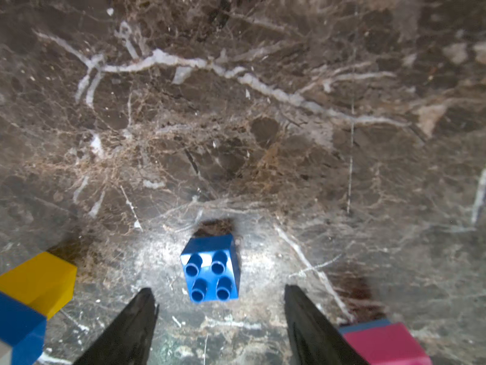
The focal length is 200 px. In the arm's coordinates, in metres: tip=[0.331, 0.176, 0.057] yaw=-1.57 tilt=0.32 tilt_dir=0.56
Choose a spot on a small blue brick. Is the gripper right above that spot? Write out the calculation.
Small blue brick: at (211, 268)
Spot straight below the gripper: (228, 263)
Gap right in the picture ≈ -0.010 m
Gap up in the picture ≈ -0.002 m
Picture right, in the arm's axes = (cos(yaw), sin(yaw)) = (cos(-1.57), sin(-1.57)) = (0.001, -1.000)
Picture up, in the arm's axes = (-sin(yaw), cos(yaw)) = (1.000, 0.001)
Move = gap right × picture right + gap up × picture up = -0.010 × (0.001, -1.000) + (-0.002) × (1.000, 0.001) = (-0.002, 0.010) m
Target = tip + move = (0.331, 0.176) + (-0.002, 0.010) = (0.329, 0.186) m
Distance to move = √((-0.002)² + 0.010²) = 0.010 m
Lined up (within 0.02 m)? 0.010 < 0.02, so yes
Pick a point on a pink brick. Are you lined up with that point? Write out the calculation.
Pink brick: at (383, 342)
Spot straight below the gripper: (228, 263)
Gap right in the picture ≈ 0.083 m
Gap up in the picture ≈ -0.030 m
Picture right, in the arm's axes = (cos(yaw), sin(yaw)) = (cos(-1.57), sin(-1.57)) = (0.001, -1.000)
Picture up, in the arm's axes = (-sin(yaw), cos(yaw)) = (1.000, 0.001)
Move = gap right × picture right + gap up × picture up = 0.083 × (0.001, -1.000) + (-0.030) × (1.000, 0.001) = (-0.030, -0.083) m
Target = tip + move = (0.331, 0.176) + (-0.030, -0.083) = (0.301, 0.093) m
Distance to move = √((-0.030)² + (-0.083)²) = 0.088 m
Lined up (within 0.02 m)? 0.088 ≥ 0.02, so no
